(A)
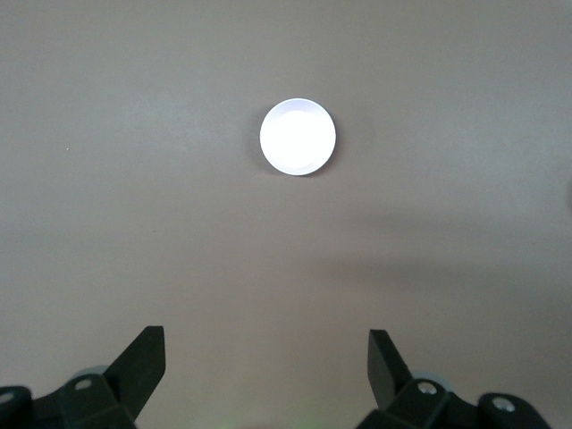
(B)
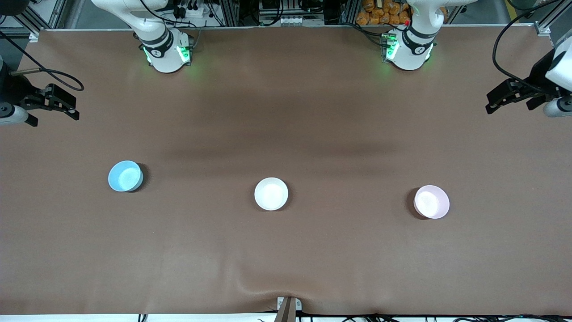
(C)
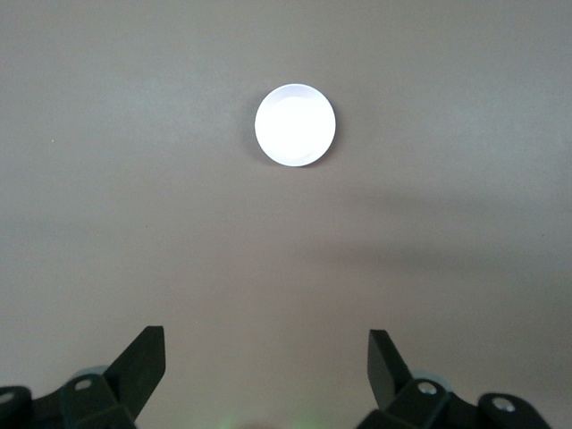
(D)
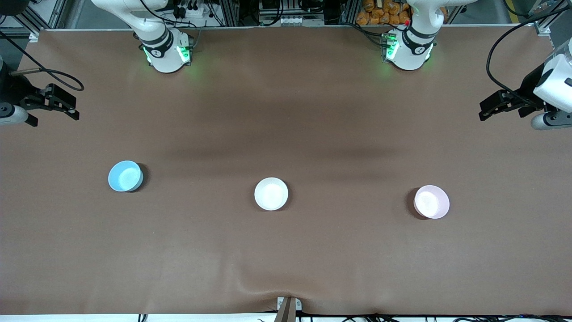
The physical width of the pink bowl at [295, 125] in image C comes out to 12.5 cm.
